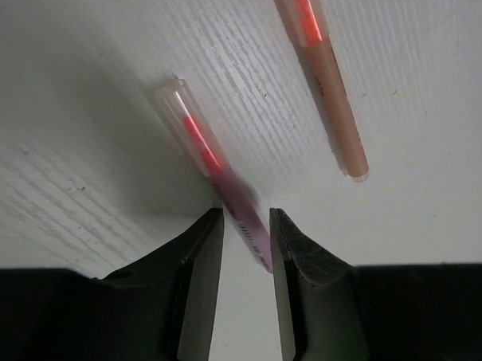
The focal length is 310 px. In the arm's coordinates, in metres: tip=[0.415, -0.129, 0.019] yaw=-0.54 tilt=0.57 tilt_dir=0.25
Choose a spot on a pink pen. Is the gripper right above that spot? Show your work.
Pink pen: at (179, 114)
Spot straight below the gripper: (243, 211)
Offset right in the picture ≈ -0.024 m
Offset up in the picture ≈ 0.050 m
Picture right, in the arm's axes = (cos(yaw), sin(yaw)) = (cos(-0.54), sin(-0.54)) = (0.858, -0.514)
Picture up, in the arm's axes = (-sin(yaw), cos(yaw)) = (0.514, 0.858)
Move = offset right × picture right + offset up × picture up = -0.024 × (0.858, -0.514) + 0.050 × (0.514, 0.858) = (0.005, 0.055) m
Target = tip + move = (0.415, -0.129) + (0.005, 0.055) = (0.420, -0.074) m
Length of the move = √(0.005² + 0.055²) = 0.055 m
Lined up (within 0.02 m)? 0.055 ≥ 0.02, so no
